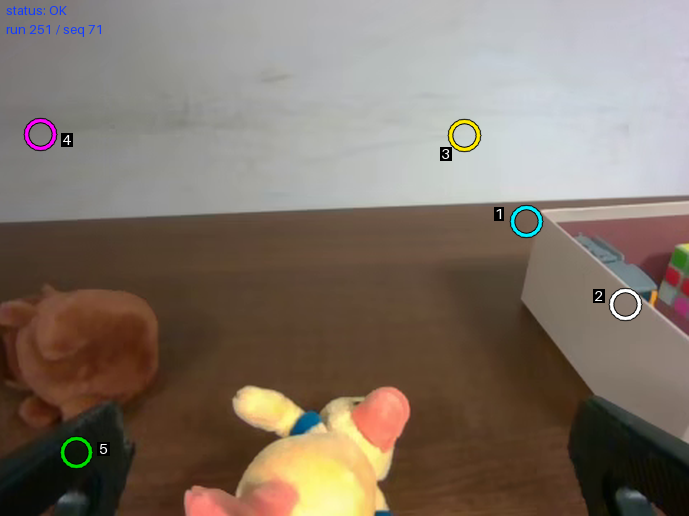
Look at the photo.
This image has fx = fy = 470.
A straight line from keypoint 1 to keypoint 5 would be 57.3 centimetres long.
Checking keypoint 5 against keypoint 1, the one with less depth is keypoint 5.
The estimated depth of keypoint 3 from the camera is 57.7 centimetres.
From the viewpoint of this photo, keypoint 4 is 53.7 centimetres away.
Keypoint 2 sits 28.6 centimetres from the camera.
